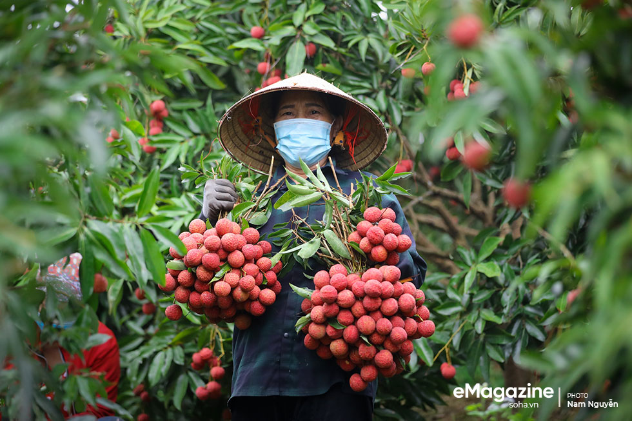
[INFO] the black glove camera range (m): 2.22
[INFO] distance between the black glove at (218, 198) and the conical straw hat at (260, 128) (m): 0.34
[INFO] depth to the bunch of lychee at (365, 321) (m): 2.02
[INFO] the blue face mask depth estimate (m): 2.33
[INFO] 3D dist the blue face mask at (303, 140) to the bunch of lychee at (365, 321) (m): 0.54
[INFO] depth reading for the conical straw hat (m): 2.49
[INFO] the surface at (88, 243) depth beyond the surface at (513, 98) (m): 0.44
